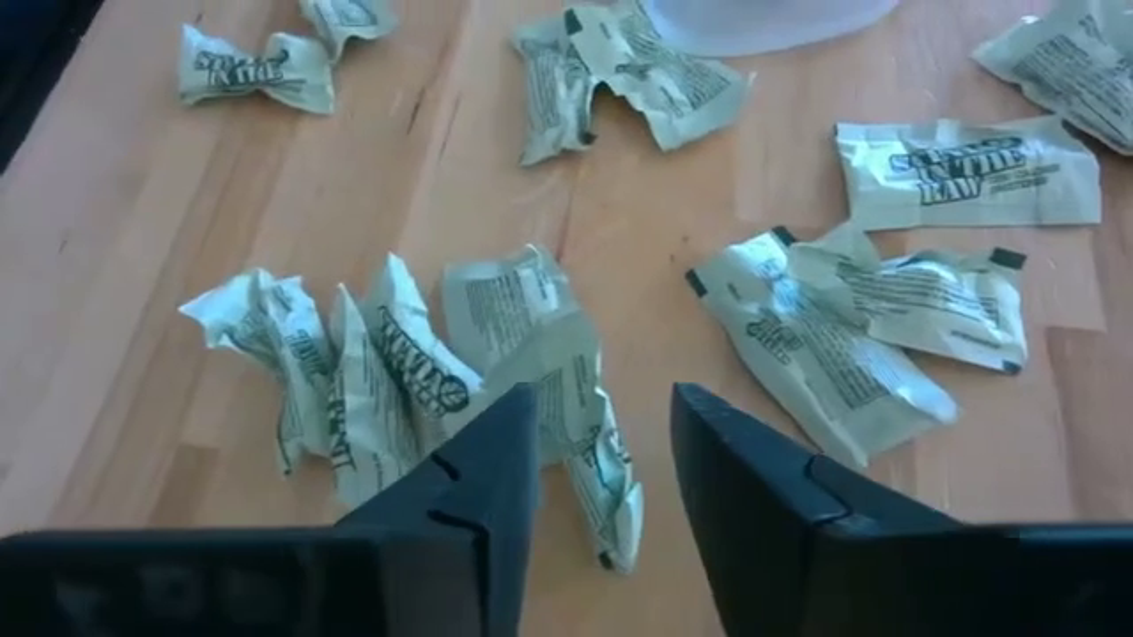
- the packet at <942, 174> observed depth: 5.9 in.
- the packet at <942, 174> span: 2.4 in.
